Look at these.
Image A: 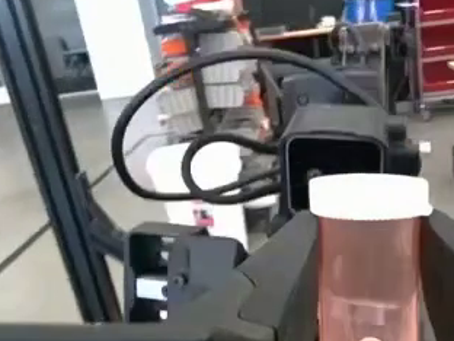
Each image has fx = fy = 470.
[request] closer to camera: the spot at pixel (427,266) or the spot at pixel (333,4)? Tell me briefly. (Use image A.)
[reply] Looks like the spot at pixel (427,266).
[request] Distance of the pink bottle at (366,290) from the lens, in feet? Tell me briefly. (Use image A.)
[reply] The pink bottle at (366,290) sits about 0.3 feet away.
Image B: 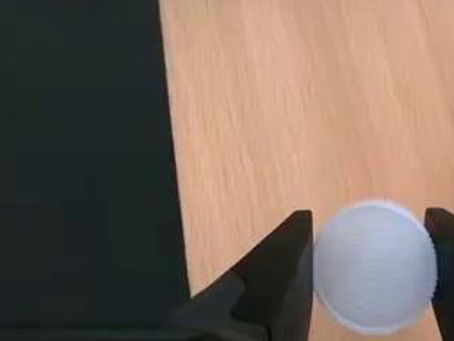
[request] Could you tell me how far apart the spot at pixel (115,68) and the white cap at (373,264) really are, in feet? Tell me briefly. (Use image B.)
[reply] Looks like 1.0 feet.
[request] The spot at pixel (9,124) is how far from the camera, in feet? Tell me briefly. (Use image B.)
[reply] I'd say 1.2 feet.
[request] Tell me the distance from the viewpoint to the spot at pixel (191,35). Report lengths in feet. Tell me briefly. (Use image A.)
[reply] Close to 8.1 feet.
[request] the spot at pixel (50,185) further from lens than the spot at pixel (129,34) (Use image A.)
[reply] No.
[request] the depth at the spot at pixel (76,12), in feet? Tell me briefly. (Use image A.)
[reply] Estimated at 17.9 feet.
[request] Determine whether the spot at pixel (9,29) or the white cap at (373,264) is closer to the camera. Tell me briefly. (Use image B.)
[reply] The white cap at (373,264), by the look of it.
